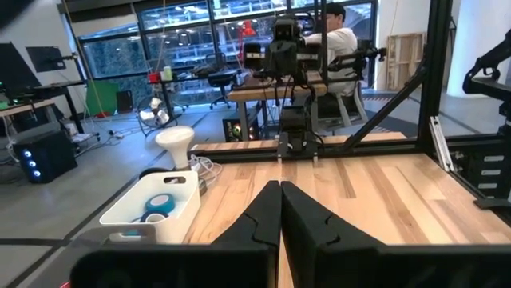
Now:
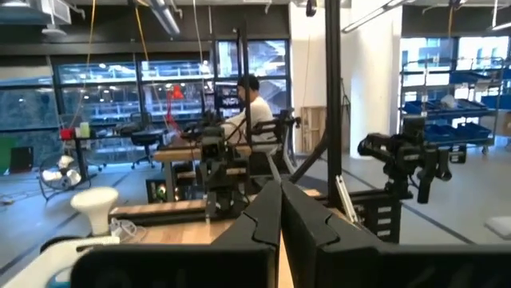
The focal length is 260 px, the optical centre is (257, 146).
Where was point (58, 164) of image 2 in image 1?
[150, 105]
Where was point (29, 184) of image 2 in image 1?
[132, 122]
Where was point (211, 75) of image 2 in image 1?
[284, 7]
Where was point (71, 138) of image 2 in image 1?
[158, 82]
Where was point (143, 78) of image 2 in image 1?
[215, 17]
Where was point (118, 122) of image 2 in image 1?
[196, 64]
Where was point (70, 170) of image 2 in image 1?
[160, 110]
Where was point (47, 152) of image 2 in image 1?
[142, 95]
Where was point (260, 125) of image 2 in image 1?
[340, 59]
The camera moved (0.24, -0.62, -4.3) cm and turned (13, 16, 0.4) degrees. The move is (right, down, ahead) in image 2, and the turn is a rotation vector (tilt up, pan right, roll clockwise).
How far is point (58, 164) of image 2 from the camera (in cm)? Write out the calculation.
Match in image 1: (150, 105)
Lens distortion: small
With the camera's turn undone = (150, 105) rotated by (-13, -16, -0.4) degrees = (53, 164)
Parallax in x = 53 − 58 = -5 px, too small to triangulate
Depth ≈ 345.9 cm
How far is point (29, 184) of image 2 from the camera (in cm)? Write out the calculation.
Match in image 1: (132, 122)
Lens distortion: small
With the camera's turn undone = (132, 122) rotated by (-13, -16, -0.4) degrees = (24, 184)
Parallax in x = 24 − 29 = -5 px, too small to triangulate
Depth ≈ 380.4 cm
